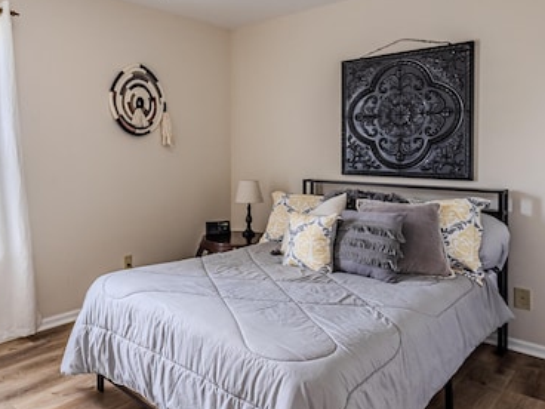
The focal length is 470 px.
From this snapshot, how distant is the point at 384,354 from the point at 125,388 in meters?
1.25

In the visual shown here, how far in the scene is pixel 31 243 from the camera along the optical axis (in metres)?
2.89

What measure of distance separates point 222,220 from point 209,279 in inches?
79.3

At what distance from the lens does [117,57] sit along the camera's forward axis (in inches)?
131

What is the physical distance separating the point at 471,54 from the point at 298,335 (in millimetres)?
2274

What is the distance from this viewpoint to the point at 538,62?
9.80 feet

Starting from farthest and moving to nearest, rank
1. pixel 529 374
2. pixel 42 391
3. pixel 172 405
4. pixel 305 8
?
pixel 305 8, pixel 529 374, pixel 42 391, pixel 172 405

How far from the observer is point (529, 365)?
306 centimetres

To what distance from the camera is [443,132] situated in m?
3.27

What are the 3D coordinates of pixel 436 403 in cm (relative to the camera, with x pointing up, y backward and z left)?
(-96, -253, -77)

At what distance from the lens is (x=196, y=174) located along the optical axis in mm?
4099

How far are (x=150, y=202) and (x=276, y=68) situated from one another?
1586mm

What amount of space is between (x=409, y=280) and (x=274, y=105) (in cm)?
209

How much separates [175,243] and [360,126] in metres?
1.79

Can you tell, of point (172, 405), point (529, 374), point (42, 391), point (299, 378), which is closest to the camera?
point (299, 378)

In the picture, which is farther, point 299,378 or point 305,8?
point 305,8

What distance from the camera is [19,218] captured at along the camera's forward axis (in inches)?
108

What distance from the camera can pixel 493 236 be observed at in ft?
9.59

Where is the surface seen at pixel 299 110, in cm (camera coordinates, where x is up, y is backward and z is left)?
(79, -394, -21)

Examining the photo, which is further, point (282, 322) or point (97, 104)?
point (97, 104)

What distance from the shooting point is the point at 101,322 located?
219 cm

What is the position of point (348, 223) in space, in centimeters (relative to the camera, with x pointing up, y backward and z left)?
(-10, -277, -41)

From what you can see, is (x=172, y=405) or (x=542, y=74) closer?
(x=172, y=405)
